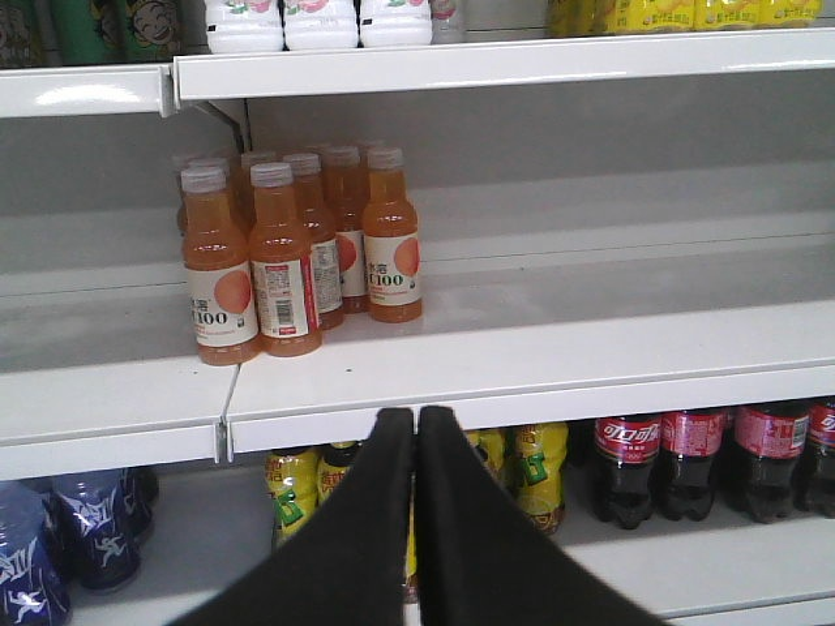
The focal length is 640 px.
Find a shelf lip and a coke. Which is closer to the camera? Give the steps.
Shelf lip: at (210, 77), depth ≈ 46.6 cm
Coke: at (628, 440), depth ≈ 79.3 cm
Depths: 46.6 < 79.3
Answer: shelf lip
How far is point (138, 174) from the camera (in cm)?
83.0
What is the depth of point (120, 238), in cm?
85.1
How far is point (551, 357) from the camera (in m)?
0.659
